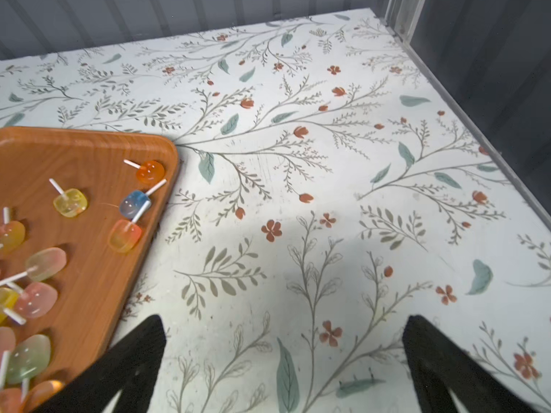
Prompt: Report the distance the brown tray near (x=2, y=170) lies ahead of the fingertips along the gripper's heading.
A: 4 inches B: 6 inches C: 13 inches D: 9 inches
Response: B

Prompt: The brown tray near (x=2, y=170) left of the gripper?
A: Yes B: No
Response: A

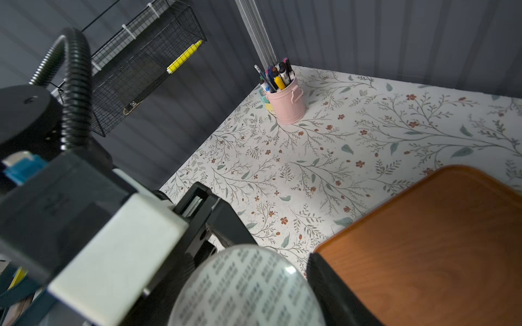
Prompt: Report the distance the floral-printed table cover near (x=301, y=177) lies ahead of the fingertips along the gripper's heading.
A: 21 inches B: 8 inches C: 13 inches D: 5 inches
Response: C

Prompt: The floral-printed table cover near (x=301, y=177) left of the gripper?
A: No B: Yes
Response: A

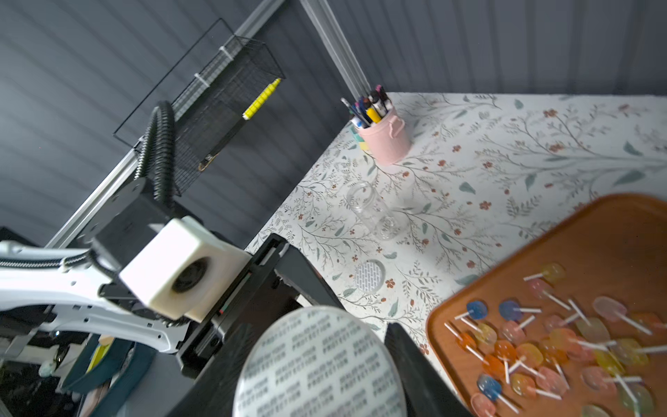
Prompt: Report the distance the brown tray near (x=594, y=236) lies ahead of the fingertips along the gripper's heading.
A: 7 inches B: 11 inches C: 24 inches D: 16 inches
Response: A

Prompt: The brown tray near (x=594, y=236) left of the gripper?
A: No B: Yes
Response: A

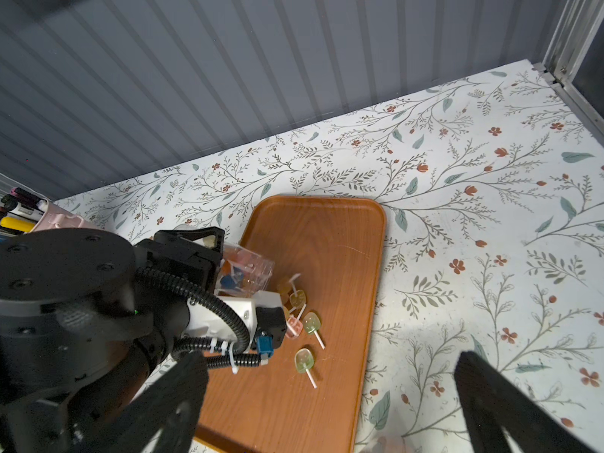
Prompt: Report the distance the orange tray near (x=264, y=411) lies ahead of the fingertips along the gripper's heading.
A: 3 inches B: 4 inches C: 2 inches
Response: B

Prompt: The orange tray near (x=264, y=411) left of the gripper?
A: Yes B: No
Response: A

